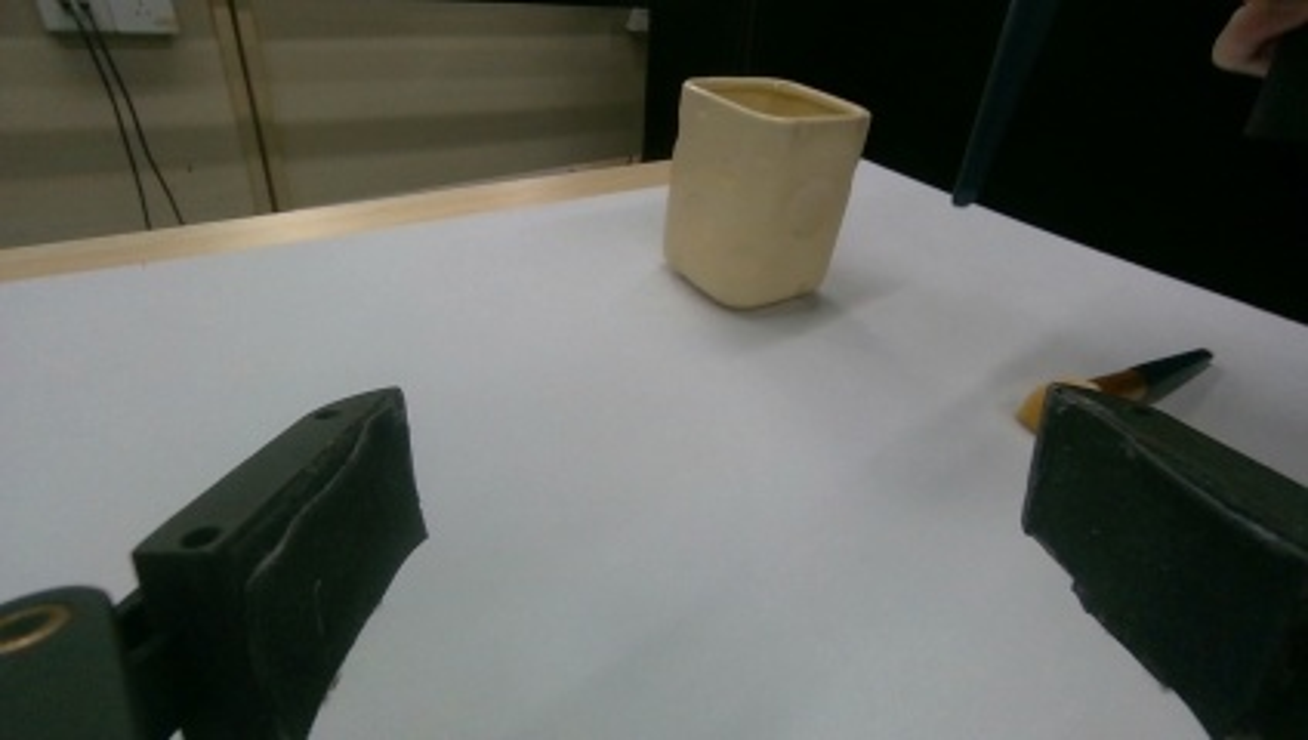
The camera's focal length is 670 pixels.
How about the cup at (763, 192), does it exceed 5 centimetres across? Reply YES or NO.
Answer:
YES
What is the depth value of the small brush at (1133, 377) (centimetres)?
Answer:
34 centimetres
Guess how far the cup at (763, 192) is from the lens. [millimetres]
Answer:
334 millimetres
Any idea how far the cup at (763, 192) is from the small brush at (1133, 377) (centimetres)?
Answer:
21 centimetres
